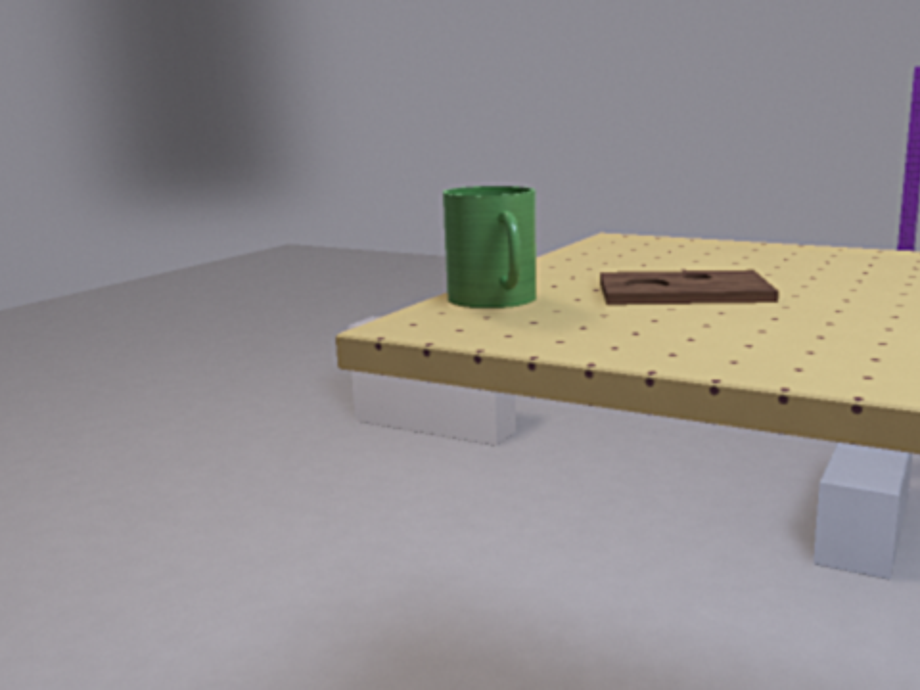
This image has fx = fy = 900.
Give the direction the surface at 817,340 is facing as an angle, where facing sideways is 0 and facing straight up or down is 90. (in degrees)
90
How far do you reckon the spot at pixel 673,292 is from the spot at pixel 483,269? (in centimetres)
17.0
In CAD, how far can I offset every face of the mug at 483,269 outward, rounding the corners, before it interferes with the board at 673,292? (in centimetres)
6.2
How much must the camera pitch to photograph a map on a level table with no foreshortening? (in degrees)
74
